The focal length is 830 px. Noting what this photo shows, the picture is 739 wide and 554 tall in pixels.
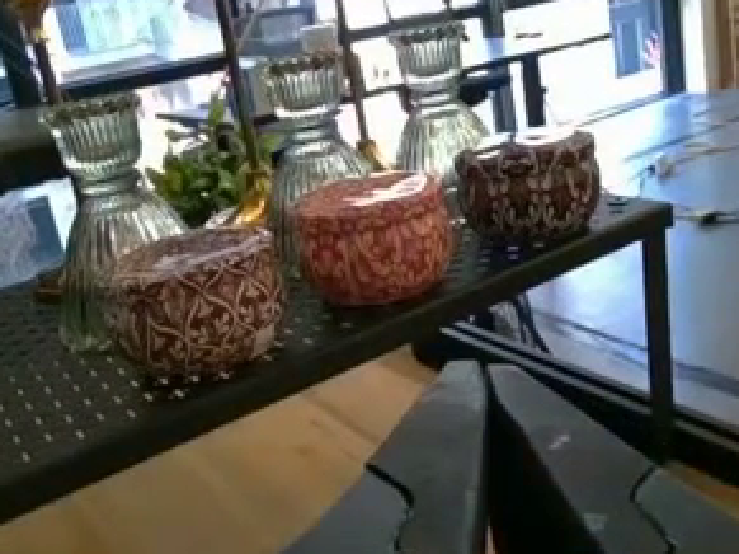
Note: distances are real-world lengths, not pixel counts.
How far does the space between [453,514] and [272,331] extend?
0.23m

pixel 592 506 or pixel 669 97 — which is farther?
pixel 669 97

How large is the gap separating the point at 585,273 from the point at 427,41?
269.9cm

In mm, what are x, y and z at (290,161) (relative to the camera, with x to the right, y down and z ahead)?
(-34, -52, 370)

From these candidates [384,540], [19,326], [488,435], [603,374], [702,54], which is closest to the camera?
[384,540]

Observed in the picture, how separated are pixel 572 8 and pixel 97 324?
183.14 inches

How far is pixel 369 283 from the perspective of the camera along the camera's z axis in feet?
0.99

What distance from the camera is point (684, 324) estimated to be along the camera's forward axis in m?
2.44

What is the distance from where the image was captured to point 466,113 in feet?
1.34

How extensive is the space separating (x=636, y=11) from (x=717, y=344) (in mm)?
3136

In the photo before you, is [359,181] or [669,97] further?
[669,97]

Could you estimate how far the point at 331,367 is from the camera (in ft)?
0.95

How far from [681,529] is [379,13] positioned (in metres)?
4.09

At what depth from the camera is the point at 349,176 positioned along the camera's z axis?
1.194ft

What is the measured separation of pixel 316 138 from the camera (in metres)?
0.37

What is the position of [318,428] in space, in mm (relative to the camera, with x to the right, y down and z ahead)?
(-30, 93, 514)

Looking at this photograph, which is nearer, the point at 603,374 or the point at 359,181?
the point at 359,181

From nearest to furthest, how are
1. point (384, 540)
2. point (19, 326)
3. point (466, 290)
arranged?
point (384, 540) < point (466, 290) < point (19, 326)

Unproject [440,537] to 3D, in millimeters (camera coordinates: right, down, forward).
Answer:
(5, 19, 62)

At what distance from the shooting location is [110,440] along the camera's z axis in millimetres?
254

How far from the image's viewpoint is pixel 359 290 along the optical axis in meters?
0.31

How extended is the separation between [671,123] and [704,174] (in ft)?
3.23

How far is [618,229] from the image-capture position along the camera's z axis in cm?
35.6
